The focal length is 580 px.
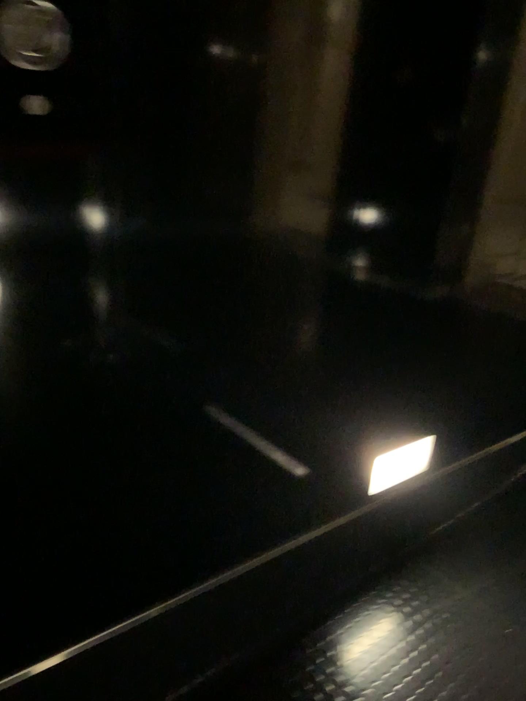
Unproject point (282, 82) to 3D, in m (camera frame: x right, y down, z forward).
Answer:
(0.03, -0.42, 0.93)

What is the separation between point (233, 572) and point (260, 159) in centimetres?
88

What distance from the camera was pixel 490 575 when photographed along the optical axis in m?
1.68

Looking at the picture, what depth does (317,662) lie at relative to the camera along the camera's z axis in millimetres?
1358

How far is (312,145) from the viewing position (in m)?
1.00

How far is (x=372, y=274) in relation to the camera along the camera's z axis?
1.25 meters

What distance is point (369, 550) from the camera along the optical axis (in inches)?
65.5

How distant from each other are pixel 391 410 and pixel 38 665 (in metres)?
0.96

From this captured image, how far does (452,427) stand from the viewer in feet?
5.81

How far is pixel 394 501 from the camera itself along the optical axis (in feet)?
5.55

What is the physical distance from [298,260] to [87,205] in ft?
1.40

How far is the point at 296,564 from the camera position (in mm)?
1440

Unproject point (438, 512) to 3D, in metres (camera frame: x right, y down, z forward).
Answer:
(0.58, 0.55, 1.89)

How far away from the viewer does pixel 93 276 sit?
820 mm

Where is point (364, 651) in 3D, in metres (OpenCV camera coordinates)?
(0.25, 0.75, 1.40)

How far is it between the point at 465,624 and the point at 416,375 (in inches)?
25.9

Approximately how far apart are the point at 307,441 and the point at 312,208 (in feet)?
1.72
